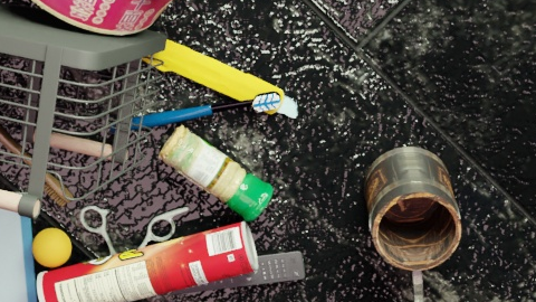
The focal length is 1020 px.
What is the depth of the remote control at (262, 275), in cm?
103.3
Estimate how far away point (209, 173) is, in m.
0.958
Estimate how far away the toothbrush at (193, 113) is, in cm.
96.5
